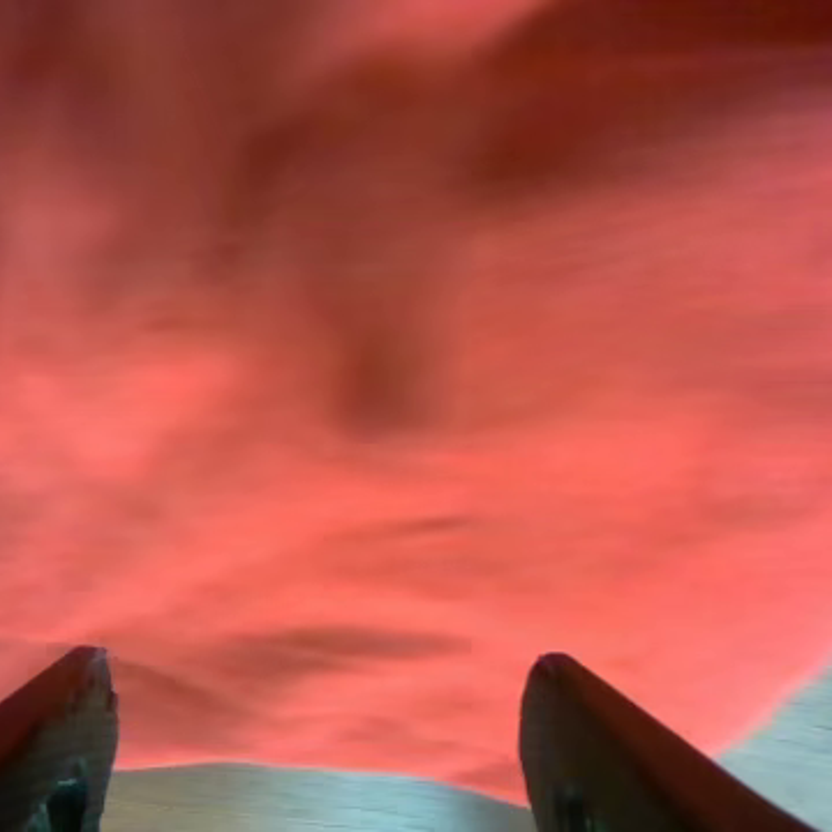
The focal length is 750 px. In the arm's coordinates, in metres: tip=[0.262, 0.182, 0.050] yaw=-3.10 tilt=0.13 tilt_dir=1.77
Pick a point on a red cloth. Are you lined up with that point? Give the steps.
Red cloth: at (424, 338)
Going straight down, the gripper lands at: (312, 432)
Gap right in the picture ~ 0.020 m
Gap up in the picture ~ 0.020 m
Picture right, in the arm's axes = (cos(yaw), sin(yaw)) = (cos(-3.10), sin(-3.10)) = (-0.999, -0.042)
Picture up, in the arm's axes = (-sin(yaw), cos(yaw)) = (0.042, -0.999)
Move = gap right * picture right + gap up * picture up = 0.020 * (-0.999, -0.042) + 0.020 * (0.042, -0.999) = (-0.019, -0.021) m
Target = tip + move = (0.262, 0.182) + (-0.019, -0.021) = (0.243, 0.161) m
Length of the move = sqrt((-0.019)**2 + (-0.021)**2) = 0.028 m
Lined up (within 0.02 m)? 0.028 >= 0.02, so no
